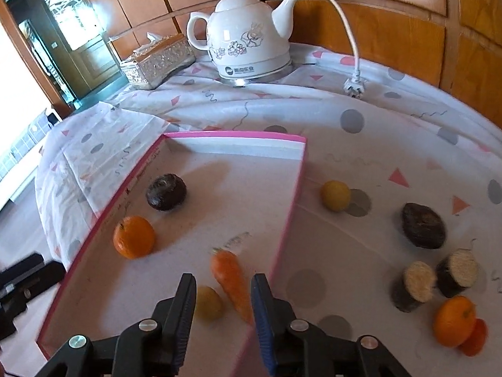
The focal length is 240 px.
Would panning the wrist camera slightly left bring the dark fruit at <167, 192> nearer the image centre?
yes
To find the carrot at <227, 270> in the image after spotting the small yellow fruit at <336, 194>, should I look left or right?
left
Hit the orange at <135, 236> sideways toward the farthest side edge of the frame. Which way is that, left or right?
right
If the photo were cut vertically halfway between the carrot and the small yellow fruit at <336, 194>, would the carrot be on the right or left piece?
left
